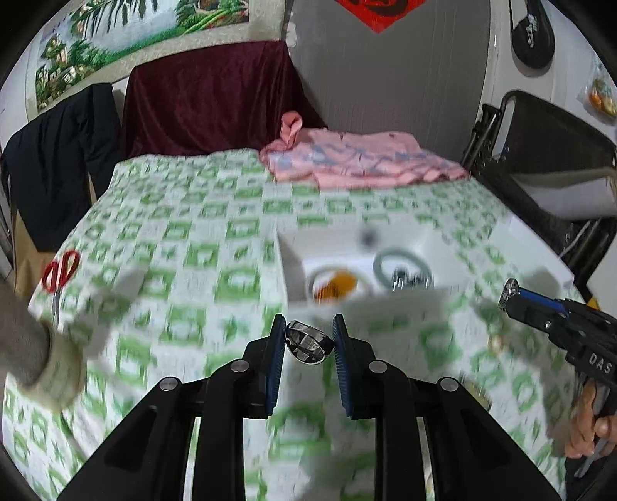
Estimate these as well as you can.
Comparing point (201, 400) with point (390, 336), the object at greater depth is point (390, 336).
Point (252, 389) lies at roughly 7.2 cm from the camera.
From the viewpoint of this photo, point (185, 409) is 6.3 cm away.
Looking through the camera, point (267, 175) is about 41.2 cm away.
Measured from the camera, point (177, 271) is 23.5 cm away.
The real-world distance between point (390, 336) and point (474, 348) is approximately 9.7 cm.
